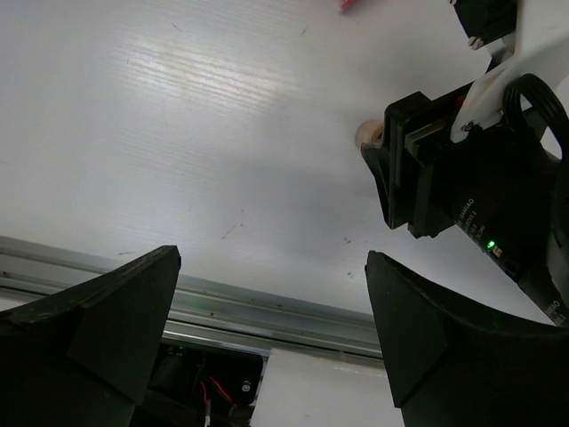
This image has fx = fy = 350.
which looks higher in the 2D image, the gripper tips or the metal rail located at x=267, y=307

The gripper tips.

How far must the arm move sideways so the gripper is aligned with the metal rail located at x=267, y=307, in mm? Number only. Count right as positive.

-15

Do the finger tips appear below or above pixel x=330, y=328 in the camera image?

Above.

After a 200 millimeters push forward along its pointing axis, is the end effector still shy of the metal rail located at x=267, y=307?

No.

